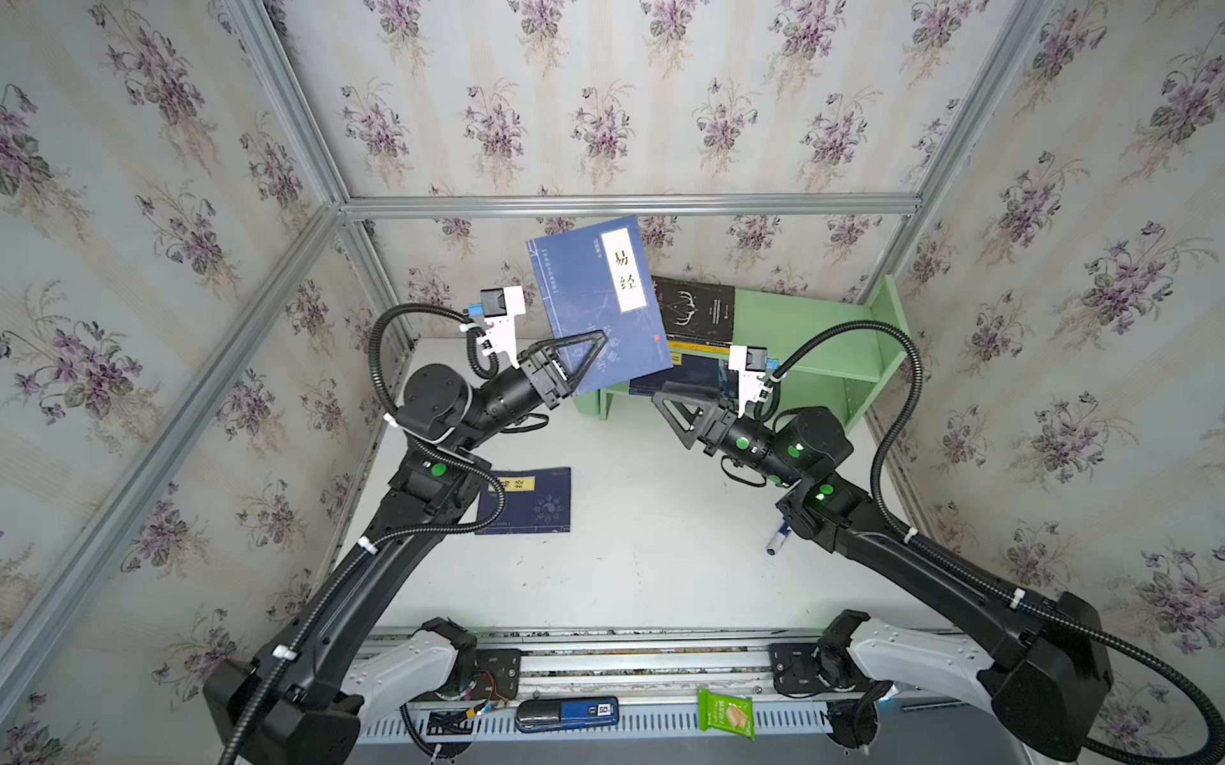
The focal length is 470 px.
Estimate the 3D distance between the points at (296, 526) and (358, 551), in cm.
54.0
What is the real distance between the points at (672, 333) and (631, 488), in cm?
34.4
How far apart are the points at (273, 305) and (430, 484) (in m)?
0.494
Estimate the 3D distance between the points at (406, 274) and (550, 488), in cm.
64.9
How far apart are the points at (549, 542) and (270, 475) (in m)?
0.490
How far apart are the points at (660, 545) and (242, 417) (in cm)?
73.4
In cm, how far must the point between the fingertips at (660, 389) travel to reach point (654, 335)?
9.1
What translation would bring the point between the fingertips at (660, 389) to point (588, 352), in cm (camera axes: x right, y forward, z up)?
-9.1, -7.2, 4.5
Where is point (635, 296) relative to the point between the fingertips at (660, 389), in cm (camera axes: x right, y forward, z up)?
-3.6, -7.1, 11.1
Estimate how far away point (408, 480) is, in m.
0.485
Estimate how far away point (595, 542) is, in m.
0.888
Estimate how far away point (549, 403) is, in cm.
50.1
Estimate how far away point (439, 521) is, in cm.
47.4
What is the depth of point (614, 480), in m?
0.980
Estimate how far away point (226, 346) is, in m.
0.670
